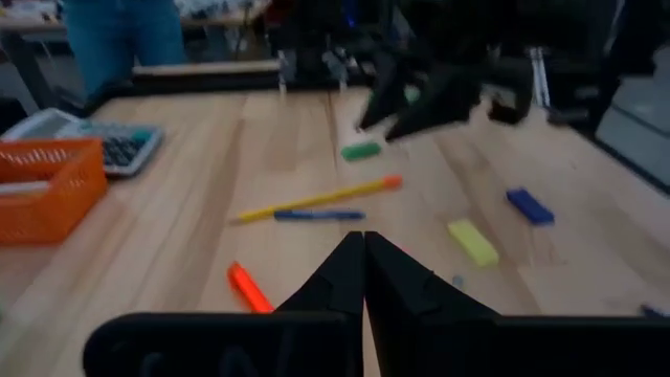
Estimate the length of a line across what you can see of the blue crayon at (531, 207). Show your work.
Physical size ≈ 4.7 cm
Opposite edges: (513, 189), (547, 223)
Size in pixels = √((547 - 513)² + (223 - 189)²) = 48 px
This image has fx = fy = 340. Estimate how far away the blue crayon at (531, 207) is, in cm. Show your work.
Depth = focal length · physical size / size in pixels = 340 · 4.7 / 48 = 33.3 cm
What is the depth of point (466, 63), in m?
0.296
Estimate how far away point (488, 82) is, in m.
0.278
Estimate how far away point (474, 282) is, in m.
0.267
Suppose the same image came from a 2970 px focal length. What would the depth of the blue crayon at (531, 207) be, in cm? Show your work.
Depth = focal length · physical size / size in pixels = 2970 · 4.7 / 48 = 290.8 cm
